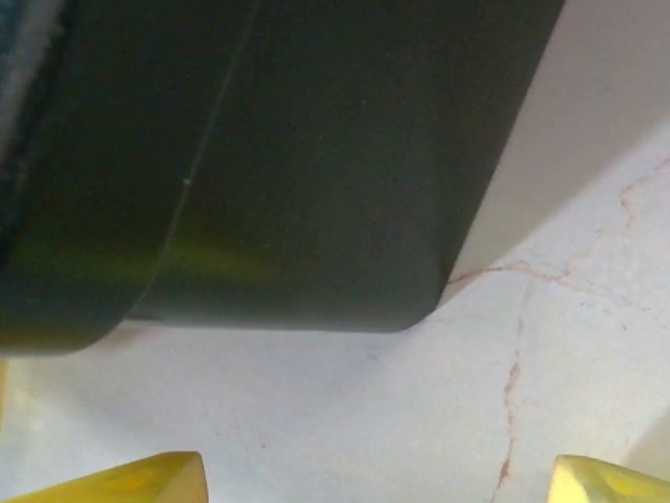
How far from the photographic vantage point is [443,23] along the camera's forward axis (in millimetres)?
79

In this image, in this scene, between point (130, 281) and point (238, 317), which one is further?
point (238, 317)

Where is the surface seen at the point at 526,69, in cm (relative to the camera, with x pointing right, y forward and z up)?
(3.3, 10.3, 3.2)

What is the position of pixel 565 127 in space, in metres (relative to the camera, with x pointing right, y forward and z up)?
(0.040, 0.102, 0.021)

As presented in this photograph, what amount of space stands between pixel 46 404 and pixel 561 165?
0.14m

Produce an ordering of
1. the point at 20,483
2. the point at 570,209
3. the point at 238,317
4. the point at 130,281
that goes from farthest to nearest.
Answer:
the point at 20,483 → the point at 570,209 → the point at 238,317 → the point at 130,281

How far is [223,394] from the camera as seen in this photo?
133mm

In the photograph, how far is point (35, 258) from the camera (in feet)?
0.14

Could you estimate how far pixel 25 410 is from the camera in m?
0.17

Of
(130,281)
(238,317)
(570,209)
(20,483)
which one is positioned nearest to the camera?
(130,281)

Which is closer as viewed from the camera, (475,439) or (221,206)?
(221,206)

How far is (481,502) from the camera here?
101 millimetres

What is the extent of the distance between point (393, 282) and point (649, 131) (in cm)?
4.8

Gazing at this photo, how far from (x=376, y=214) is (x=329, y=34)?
0.03 meters

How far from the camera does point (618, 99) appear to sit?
0.10m

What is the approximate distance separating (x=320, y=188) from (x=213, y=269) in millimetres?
17

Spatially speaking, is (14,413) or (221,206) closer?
(221,206)

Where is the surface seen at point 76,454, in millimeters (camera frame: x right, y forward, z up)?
(-66, 155, -52)

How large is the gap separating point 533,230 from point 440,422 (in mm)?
38

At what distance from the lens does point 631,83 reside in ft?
0.32

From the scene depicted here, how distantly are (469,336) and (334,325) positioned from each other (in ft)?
0.09

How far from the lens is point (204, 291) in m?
0.06

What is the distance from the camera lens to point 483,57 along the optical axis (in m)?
0.09
